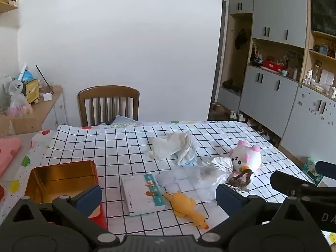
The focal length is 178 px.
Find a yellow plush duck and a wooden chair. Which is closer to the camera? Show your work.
Yellow plush duck: at (185, 207), depth ≈ 37.9 cm
Wooden chair: at (108, 103), depth ≈ 128.8 cm
Comparison: 37.9 < 128.8
Closer: yellow plush duck
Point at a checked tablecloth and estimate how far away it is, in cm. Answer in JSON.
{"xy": [113, 146], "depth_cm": 60.3}
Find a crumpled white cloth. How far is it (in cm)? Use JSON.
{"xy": [175, 146], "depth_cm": 56.4}
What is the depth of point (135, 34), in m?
1.11
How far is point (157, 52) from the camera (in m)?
1.24
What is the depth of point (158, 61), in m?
1.27
